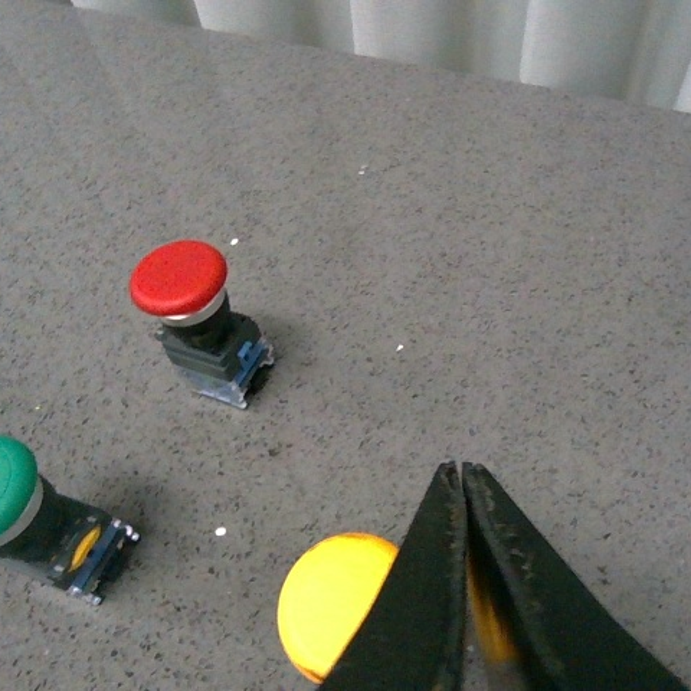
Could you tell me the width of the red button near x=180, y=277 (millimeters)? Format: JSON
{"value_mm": 37}
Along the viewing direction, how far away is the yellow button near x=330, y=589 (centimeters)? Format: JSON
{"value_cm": 15.3}
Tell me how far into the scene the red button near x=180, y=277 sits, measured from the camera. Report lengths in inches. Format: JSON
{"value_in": 8.9}
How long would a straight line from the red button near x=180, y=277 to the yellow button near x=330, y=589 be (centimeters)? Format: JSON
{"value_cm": 13.6}
